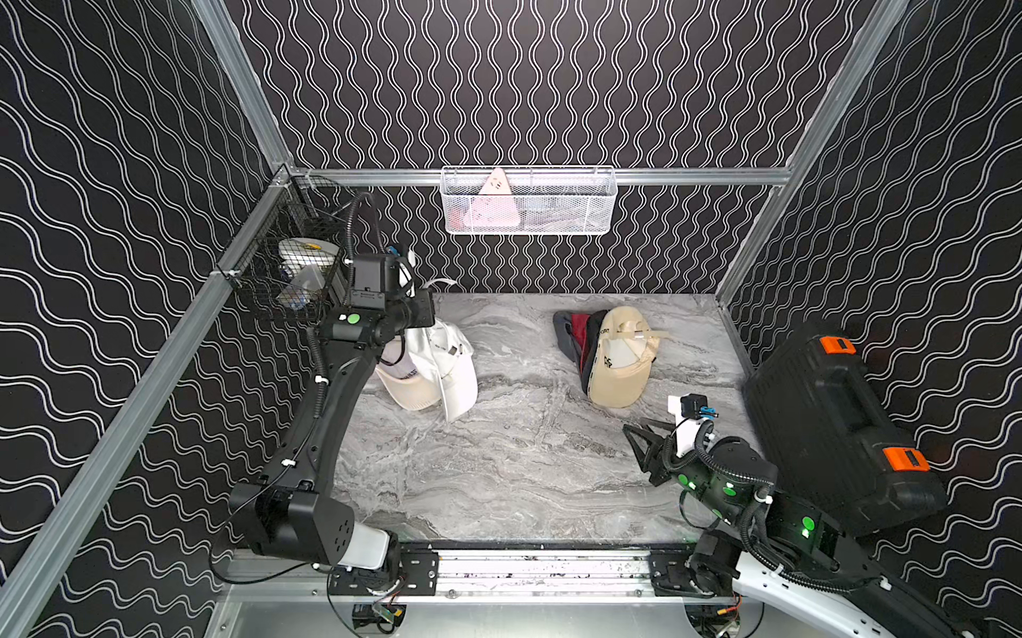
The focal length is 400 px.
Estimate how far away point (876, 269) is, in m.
1.110
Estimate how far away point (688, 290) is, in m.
1.265
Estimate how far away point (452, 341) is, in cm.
88.3
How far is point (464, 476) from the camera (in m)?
0.885
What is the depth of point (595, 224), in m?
0.919
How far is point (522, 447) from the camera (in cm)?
92.4
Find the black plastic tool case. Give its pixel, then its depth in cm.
(816, 401), 75.6 cm
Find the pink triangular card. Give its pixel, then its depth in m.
(488, 212), 0.894 m
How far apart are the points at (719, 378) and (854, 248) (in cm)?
40.8
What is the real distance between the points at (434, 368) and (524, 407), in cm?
27.1
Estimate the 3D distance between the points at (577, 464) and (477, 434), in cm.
24.2
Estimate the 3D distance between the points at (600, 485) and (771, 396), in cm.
43.2
